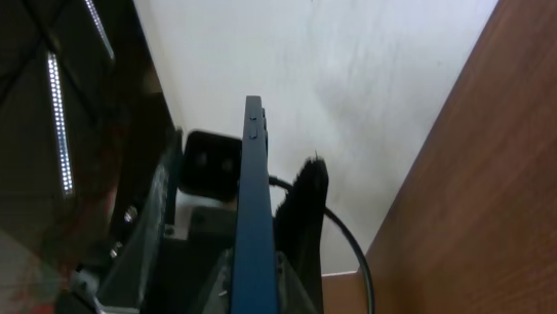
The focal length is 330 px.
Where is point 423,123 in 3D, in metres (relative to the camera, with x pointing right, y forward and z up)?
(0.218, 0.512, 0.051)

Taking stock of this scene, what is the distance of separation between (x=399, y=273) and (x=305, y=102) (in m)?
0.44

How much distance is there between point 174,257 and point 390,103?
1.261 feet

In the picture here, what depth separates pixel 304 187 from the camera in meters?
0.16

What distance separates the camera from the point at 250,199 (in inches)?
3.91

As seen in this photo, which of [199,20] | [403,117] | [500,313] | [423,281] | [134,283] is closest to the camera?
[134,283]

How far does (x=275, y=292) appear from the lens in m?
0.07

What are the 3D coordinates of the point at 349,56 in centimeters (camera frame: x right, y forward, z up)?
(8.5, 40.3, 12.1)

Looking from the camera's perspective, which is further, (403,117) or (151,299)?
(403,117)

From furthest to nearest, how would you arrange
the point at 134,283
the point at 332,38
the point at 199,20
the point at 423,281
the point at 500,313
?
the point at 423,281
the point at 500,313
the point at 332,38
the point at 199,20
the point at 134,283

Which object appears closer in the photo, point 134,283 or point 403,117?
point 134,283

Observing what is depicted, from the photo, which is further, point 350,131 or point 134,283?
point 350,131

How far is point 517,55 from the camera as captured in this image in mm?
349

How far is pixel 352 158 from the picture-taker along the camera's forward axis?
0.56 metres

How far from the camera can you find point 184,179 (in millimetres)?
226

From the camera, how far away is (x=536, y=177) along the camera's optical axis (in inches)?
13.41

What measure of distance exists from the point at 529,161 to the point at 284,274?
1.212ft

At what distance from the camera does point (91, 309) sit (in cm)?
23.2

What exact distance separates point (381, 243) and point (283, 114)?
0.46 m

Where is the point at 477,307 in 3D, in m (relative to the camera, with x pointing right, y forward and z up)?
(0.258, 0.451, -0.195)

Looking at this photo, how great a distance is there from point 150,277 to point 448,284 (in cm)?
49.3

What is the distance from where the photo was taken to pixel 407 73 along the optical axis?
0.43 metres

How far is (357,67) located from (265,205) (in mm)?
359
